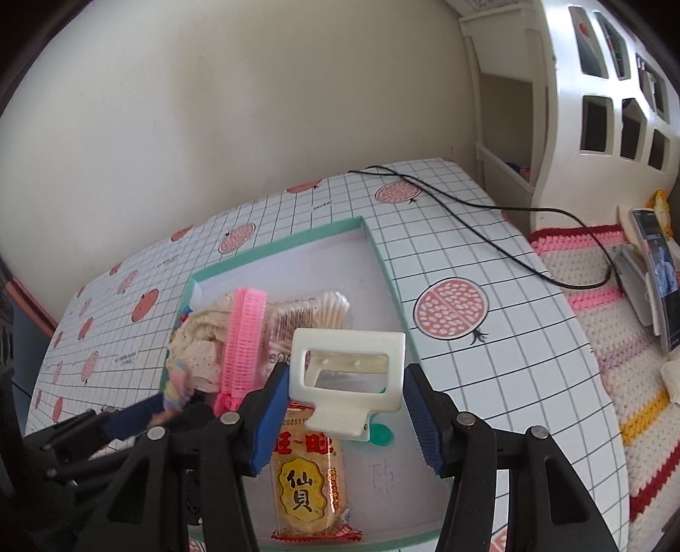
Okay, the spot at pixel column 361, row 218 versus the spot at pixel column 219, row 378: which one's closer to the camera? The spot at pixel column 219, row 378
How much farther into the scene does the spot at pixel column 224, row 97 lie than the spot at pixel column 451, row 419 (inches)? 10.2 in
Which object lies further away from the lens, the spot at pixel column 227, row 296 or the spot at pixel column 283, row 104? The spot at pixel column 283, row 104
What's the distance from my viewpoint to the spot at pixel column 343, row 311 (inches)? 8.0 in
Distance from the spot at pixel column 224, row 97 to the spot at pixel column 343, row 311 (inches)? 17.7 in
